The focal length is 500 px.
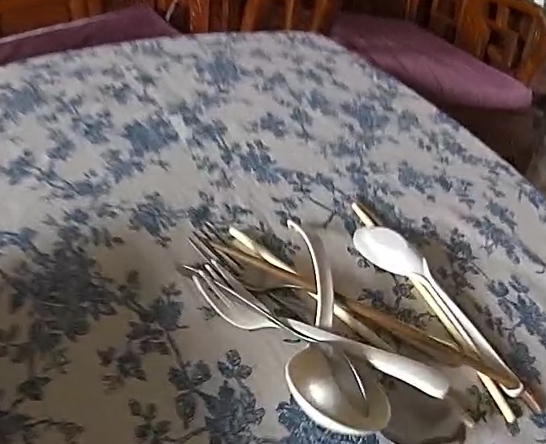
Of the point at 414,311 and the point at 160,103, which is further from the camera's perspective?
the point at 160,103

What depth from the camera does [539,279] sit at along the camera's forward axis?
0.358m

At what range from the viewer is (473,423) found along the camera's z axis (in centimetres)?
24.2

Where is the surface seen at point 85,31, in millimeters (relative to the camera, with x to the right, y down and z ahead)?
(-395, -461, 1038)

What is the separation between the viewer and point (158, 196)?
1.177 feet

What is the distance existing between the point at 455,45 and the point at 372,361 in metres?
1.404

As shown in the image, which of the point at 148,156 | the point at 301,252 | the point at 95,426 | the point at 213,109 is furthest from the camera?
the point at 213,109

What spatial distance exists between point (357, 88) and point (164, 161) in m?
0.296

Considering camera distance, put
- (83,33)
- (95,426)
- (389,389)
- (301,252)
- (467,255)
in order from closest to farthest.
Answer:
(95,426) → (389,389) → (301,252) → (467,255) → (83,33)

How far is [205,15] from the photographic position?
979 mm

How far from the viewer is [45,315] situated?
25.8 centimetres

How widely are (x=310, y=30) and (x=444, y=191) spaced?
55.9 cm

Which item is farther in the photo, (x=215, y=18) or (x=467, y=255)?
(x=215, y=18)

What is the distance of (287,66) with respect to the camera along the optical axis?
61.9 centimetres

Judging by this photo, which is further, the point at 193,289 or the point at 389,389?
the point at 193,289

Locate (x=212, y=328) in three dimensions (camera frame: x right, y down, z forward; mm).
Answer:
(-33, 58, 267)

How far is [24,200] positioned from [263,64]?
36.8 cm

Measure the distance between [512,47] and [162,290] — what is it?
4.331 ft

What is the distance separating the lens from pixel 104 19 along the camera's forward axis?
1107mm

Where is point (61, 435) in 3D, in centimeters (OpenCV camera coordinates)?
(-9.8, 9.7, 20.2)

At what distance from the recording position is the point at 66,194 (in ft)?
1.152

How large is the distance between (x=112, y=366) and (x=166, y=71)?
41.5cm

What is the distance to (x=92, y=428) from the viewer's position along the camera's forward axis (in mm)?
208
